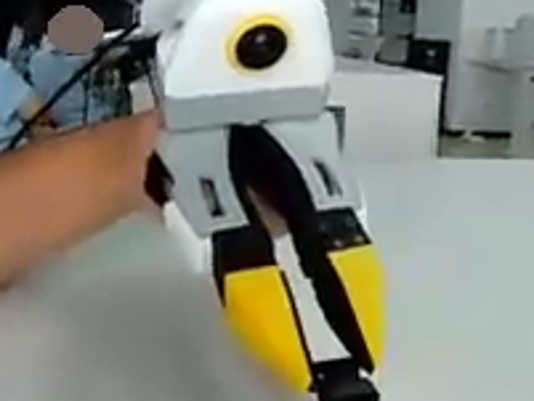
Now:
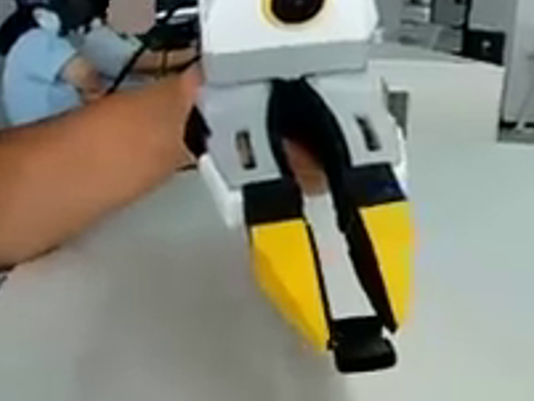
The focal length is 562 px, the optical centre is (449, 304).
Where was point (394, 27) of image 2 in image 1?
[342, 41]
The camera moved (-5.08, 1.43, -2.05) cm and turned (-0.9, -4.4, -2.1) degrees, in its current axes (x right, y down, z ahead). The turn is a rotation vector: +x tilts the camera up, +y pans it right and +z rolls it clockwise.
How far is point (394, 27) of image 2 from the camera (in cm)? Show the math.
Same point in image 1: (342, 41)
Lens distortion: too large to triangulate
Estimated depth ≈ 542.7 cm
